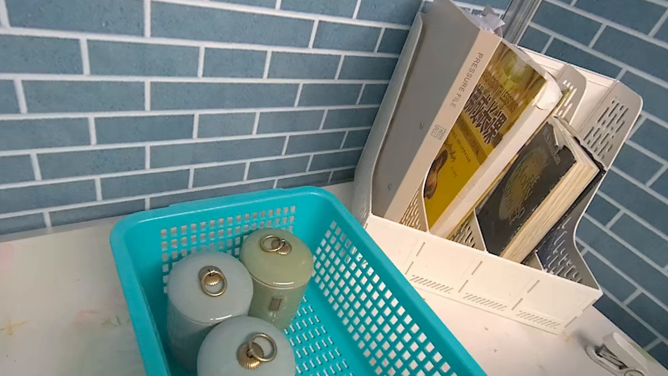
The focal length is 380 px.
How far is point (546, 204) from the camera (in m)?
0.473
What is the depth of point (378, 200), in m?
0.521
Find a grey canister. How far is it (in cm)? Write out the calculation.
Position in the image: (211, 288)
Edge pixels: (169, 275), (219, 322)
Size in the image = √((219 - 169)² + (322 - 275)²) = 69 px
Real size ≈ 6.3 cm
Depth = focal length × real size / size in the image = 380 × 6.3 / 69 = 34.7 cm
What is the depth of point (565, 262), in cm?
55.9
